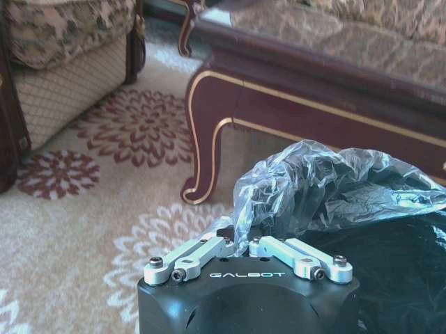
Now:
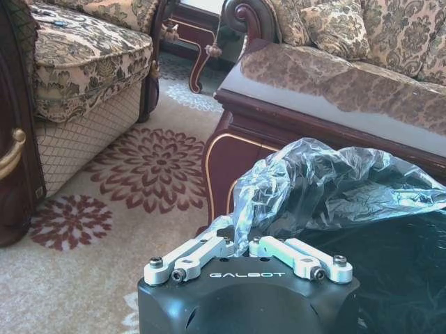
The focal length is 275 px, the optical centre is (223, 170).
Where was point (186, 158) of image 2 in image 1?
[175, 118]
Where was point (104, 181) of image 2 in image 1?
[91, 138]
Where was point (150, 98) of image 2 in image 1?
[136, 57]
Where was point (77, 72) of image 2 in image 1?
[52, 13]
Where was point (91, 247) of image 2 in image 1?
[79, 197]
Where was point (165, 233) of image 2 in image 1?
[153, 185]
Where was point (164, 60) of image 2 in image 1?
[152, 25]
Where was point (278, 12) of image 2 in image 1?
out of view
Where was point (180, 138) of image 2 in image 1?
[169, 99]
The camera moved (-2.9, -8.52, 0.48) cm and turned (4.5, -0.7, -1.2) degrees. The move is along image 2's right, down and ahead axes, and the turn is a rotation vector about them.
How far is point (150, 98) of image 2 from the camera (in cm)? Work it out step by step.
In image 1: (136, 57)
Lens distortion: small
Without the rotation = (136, 57) rotated by (-4.5, 0.7, 1.2) degrees = (144, 80)
Parallax in y = 80 - 98 = -18 px
Pixels from centre = 80 - 170 = -90 px
Depth = (focal length × move down - pixels from centre × move ahead) / parallax = (275 × (-8.52) - (-90) × 0.48) / (-18) = (-2343 - (-43.2)) / (-18) = -2299.8 / (-18) = 127.8 cm
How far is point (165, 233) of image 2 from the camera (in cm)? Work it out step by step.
In image 1: (153, 185)
Lens distortion: small
Without the rotation = (153, 185) rotated by (-4.5, 0.7, 1.2) degrees = (156, 205)
Parallax in y = 205 - 233 = -28 px
Pixels from centre = 205 - 170 = 35 px
Depth = (focal length × move down - pixels from centre × move ahead) / parallax = (275 × (-8.52) - 35 × 0.48) / (-28) = (-2343 - 16.8) / (-28) = -2359.8 / (-28) = 84.3 cm
